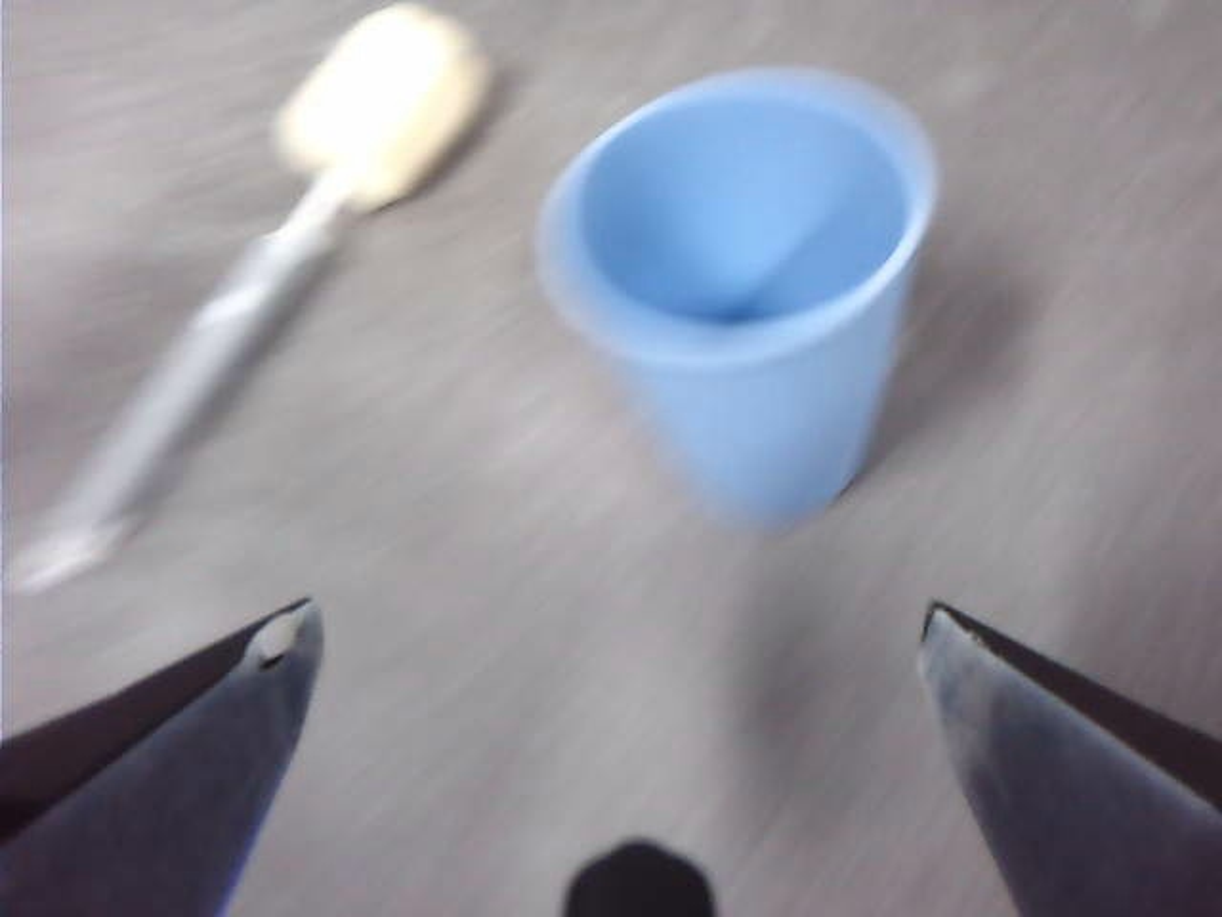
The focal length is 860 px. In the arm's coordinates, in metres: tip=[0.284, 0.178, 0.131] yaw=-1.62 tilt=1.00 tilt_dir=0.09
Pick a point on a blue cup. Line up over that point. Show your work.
Blue cup: at (732, 237)
Where the gripper would land: (712, 810)
Error right in the image ≈ 0.022 m
Error up in the image ≈ 0.130 m
Image right, in the arm's axes = (cos(yaw), sin(yaw)) = (cos(-1.62), sin(-1.62)) = (-0.049, -0.999)
Image up, in the arm's axes = (-sin(yaw), cos(yaw)) = (0.999, -0.049)
Move = error right * image right + error up * image up = 0.022 * (-0.049, -0.999) + 0.130 * (0.999, -0.049) = (0.129, -0.028) m
Target = tip + move = (0.284, 0.178) + (0.129, -0.028) = (0.413, 0.150) m
Distance to move = sqrt(0.129^2 + (-0.028)^2) = 0.132 m
Lined up to begin with (within 0.02 m)? 0.132 >= 0.02, so no
